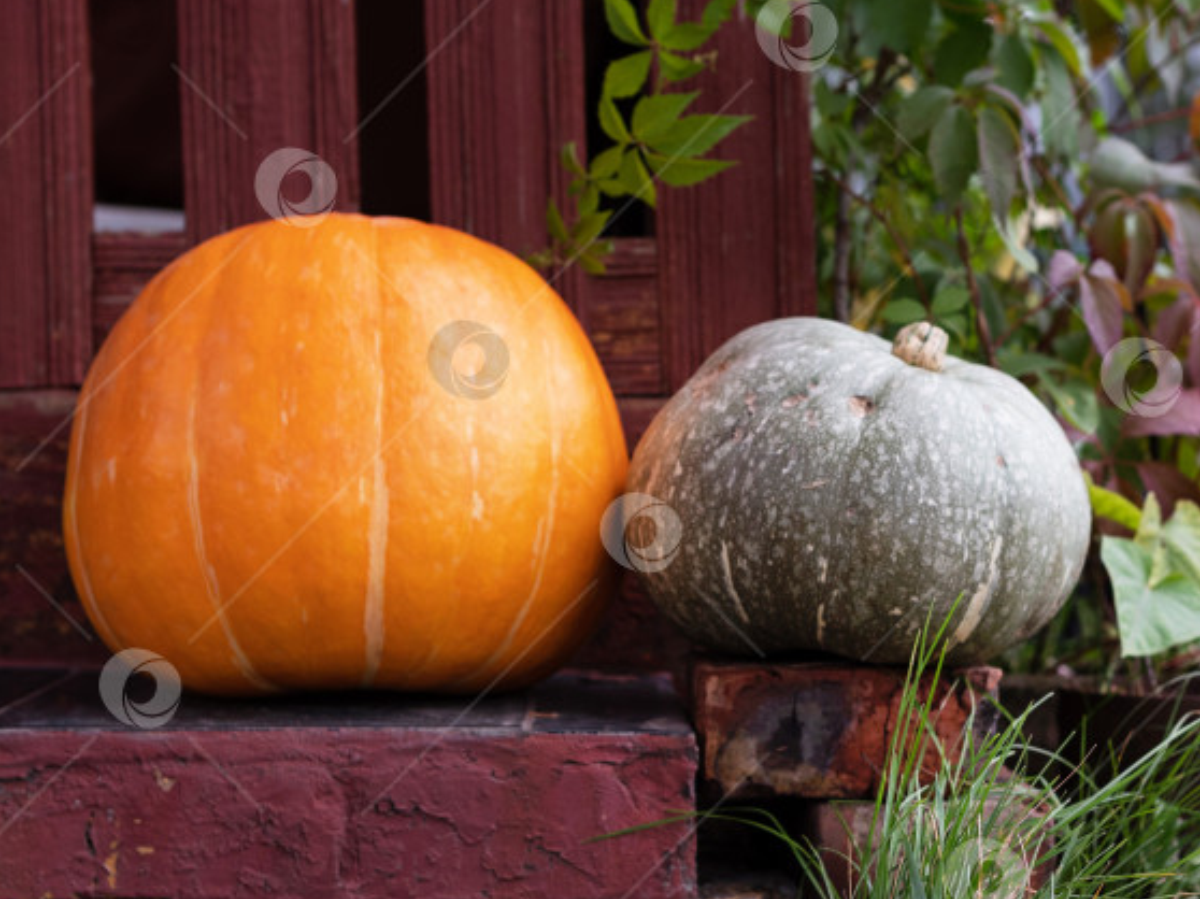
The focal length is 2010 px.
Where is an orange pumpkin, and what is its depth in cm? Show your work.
Location: (345, 465)
Opposite edges: (69, 469), (624, 461)
Span in the image = sqrt((624 - 69)^2 + (469 - 461)^2) = 555 px
Physical span: about 23.4 cm
Distance = focal length * physical span / span in the image = 2010 * 23.4 / 555 = 84.7 cm
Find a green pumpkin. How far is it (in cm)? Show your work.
Location: (852, 500)
Opposite edges: (629, 487), (1089, 512)
Span in the image = sqrt((1089 - 629)^2 + (512 - 487)^2) = 461 px
Physical span: about 18.8 cm
Distance = focal length * physical span / span in the image = 2010 * 18.8 / 461 = 82.0 cm
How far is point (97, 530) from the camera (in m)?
0.851
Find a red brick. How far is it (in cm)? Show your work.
Location: (818, 723)
Opposite edges: (700, 736), (990, 706)
Span in the image = sqrt((990 - 700)^2 + (736 - 706)^2) = 292 px
Physical span: about 12.0 cm
Distance = focal length * physical span / span in the image = 2010 * 12.0 / 292 = 82.6 cm
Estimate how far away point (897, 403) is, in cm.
82.2
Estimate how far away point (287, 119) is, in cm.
98.2
